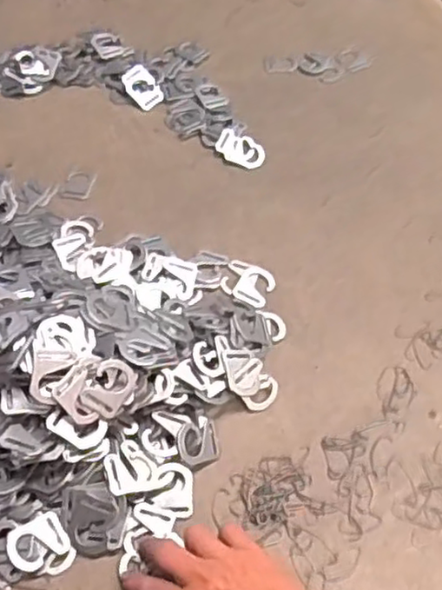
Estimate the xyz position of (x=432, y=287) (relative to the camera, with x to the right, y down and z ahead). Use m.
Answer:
(0.215, -0.008, 0.672)

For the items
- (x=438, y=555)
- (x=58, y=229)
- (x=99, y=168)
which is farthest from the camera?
(x=99, y=168)

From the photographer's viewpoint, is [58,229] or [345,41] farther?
[345,41]

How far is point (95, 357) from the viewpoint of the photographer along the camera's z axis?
1.753ft

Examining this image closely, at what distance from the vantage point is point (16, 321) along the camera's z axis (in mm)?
537

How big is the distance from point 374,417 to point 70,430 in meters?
0.27

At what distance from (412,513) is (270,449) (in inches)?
5.04

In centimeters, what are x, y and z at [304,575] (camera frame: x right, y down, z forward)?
(6.5, 21.9, 51.1)

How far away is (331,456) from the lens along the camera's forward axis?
568mm

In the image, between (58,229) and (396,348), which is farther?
(58,229)

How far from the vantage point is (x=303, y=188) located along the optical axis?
0.75 meters

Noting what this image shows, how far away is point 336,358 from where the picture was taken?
0.63m

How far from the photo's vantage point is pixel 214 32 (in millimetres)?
922

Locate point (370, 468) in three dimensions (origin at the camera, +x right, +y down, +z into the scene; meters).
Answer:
(0.127, 0.148, 0.561)

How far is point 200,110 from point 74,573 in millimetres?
552

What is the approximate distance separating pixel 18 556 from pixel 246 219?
0.41m

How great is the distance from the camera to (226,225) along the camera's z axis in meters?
0.73

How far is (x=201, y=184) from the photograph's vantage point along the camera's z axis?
2.506ft

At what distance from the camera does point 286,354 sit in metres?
0.63

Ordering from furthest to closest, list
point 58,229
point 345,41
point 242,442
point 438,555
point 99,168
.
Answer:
point 345,41
point 99,168
point 58,229
point 242,442
point 438,555

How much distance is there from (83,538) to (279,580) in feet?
0.55

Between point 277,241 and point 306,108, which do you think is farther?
point 306,108

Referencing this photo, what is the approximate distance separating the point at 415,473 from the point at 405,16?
67.1 cm
